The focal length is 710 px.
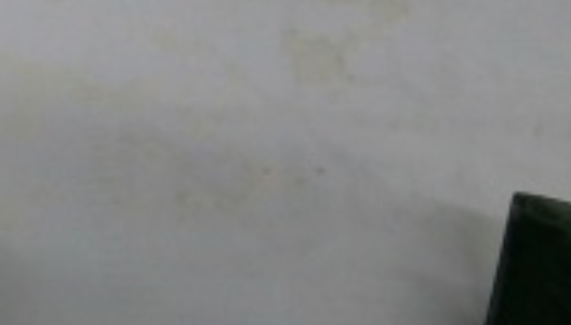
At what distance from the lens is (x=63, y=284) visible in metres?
0.107

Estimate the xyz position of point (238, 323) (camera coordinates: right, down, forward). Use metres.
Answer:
(-0.008, 0.025, 0.111)

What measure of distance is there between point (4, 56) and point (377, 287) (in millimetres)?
76

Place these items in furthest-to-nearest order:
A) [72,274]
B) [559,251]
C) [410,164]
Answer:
1. [410,164]
2. [72,274]
3. [559,251]

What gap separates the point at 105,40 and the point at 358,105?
0.047 m

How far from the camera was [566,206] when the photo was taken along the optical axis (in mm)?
97

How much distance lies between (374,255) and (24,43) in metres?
0.072

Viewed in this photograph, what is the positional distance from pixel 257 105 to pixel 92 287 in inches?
1.73

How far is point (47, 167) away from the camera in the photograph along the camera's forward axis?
0.377 feet

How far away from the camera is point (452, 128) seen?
13.4 centimetres

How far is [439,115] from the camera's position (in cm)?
13.5

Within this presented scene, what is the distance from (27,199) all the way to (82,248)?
13mm

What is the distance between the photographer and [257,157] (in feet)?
0.407

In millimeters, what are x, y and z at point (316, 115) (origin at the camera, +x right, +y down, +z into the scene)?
(5, -8, 130)

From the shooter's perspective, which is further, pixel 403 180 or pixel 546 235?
pixel 403 180

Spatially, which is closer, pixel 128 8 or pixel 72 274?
pixel 72 274

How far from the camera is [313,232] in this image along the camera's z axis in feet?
0.394

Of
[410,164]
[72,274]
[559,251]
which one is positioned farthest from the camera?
[410,164]

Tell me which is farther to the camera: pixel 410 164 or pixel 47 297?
pixel 410 164

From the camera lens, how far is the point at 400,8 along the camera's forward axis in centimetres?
14.4

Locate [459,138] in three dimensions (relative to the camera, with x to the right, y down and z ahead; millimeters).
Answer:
(29, -4, 134)

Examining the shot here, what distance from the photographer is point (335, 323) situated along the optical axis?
4.49 inches

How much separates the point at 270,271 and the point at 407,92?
0.043 metres
